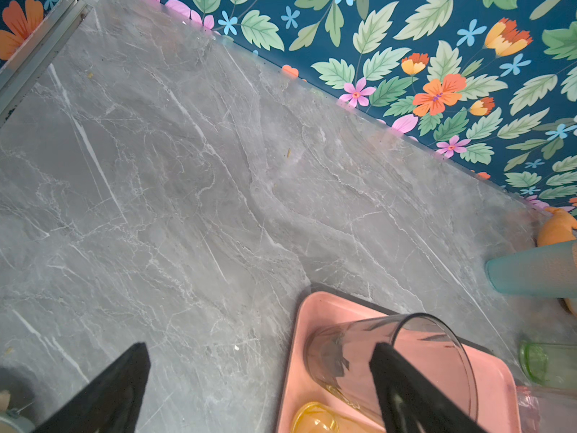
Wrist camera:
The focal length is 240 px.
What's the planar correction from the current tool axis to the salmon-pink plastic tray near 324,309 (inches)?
2.9 in right, 5.9 in down
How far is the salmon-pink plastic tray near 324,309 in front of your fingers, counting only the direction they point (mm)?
165 mm
